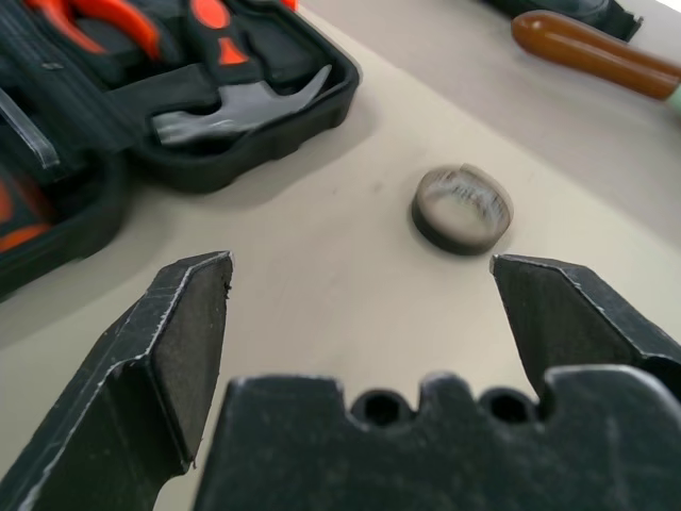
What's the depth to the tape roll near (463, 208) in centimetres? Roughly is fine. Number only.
22
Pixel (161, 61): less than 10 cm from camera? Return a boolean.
False
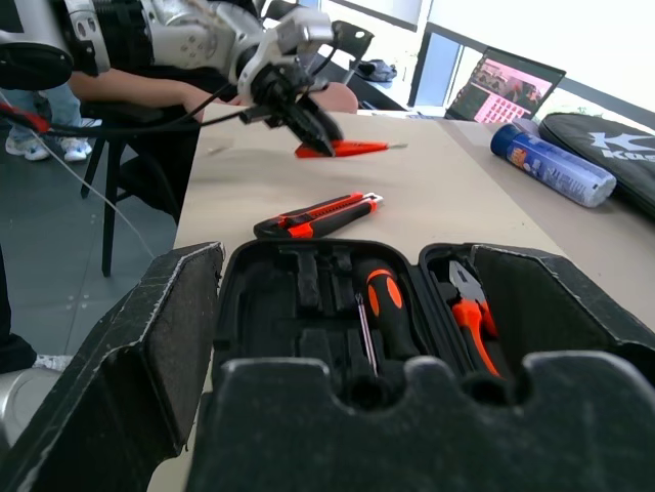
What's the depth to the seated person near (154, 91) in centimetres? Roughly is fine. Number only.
91
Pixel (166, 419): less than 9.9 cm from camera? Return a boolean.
True
